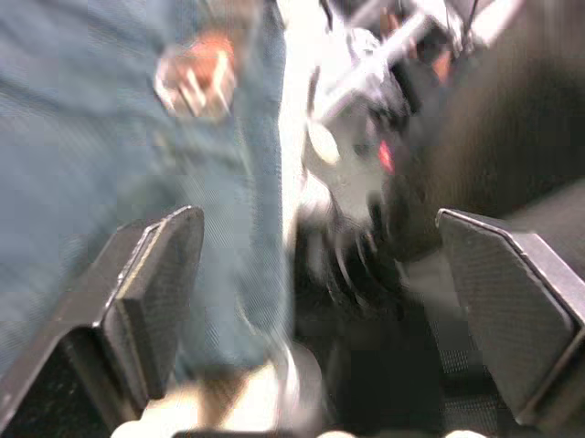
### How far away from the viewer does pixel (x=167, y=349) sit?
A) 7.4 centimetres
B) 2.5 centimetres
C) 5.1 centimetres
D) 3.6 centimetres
A) 7.4 centimetres

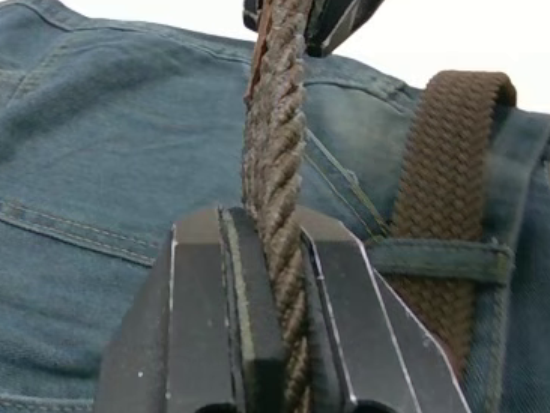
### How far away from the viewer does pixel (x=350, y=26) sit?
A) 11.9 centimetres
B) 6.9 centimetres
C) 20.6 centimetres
A) 11.9 centimetres

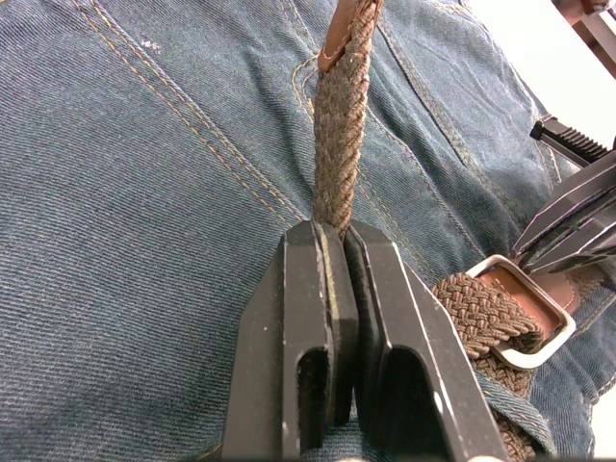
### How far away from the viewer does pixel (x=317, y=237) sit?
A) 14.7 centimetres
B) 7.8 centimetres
B) 7.8 centimetres

